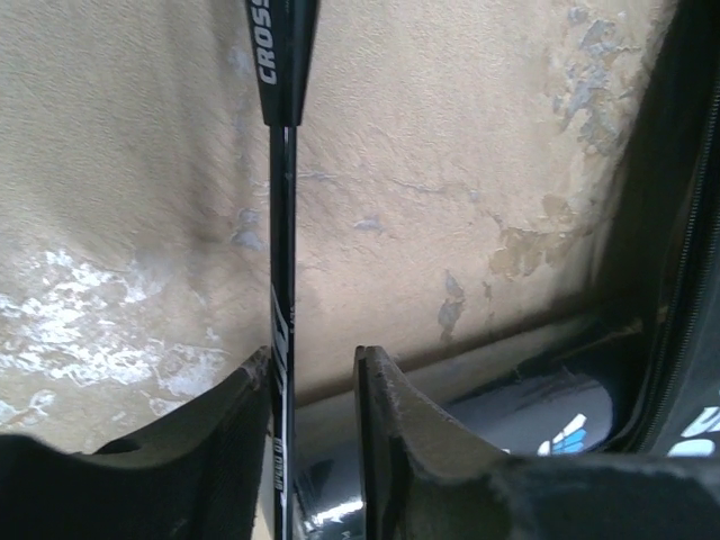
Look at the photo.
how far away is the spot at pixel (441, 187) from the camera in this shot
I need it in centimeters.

19.8

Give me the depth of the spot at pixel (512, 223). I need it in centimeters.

22.9

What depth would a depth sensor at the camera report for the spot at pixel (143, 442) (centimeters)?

7.4

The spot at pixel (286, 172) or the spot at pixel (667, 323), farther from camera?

spot at pixel (667, 323)

